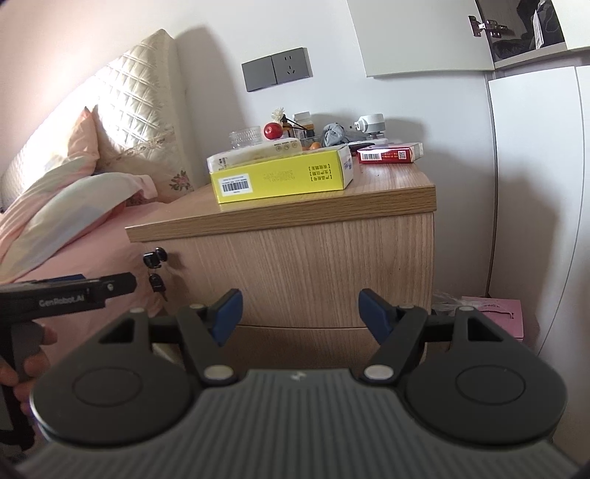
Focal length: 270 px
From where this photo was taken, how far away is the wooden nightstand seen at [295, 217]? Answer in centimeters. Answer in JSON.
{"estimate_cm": 27.4}

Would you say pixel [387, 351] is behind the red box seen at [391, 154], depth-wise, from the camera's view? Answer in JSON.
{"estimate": false}

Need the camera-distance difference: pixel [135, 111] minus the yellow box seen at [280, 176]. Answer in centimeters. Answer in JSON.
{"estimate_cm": 31.7}

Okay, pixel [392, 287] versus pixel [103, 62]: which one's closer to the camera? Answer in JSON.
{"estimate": "pixel [392, 287]"}

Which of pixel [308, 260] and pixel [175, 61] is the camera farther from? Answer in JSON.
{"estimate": "pixel [175, 61]"}

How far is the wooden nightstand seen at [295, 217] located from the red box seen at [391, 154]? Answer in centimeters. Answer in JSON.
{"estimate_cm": 17.9}

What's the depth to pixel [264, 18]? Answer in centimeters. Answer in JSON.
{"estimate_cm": 58.2}

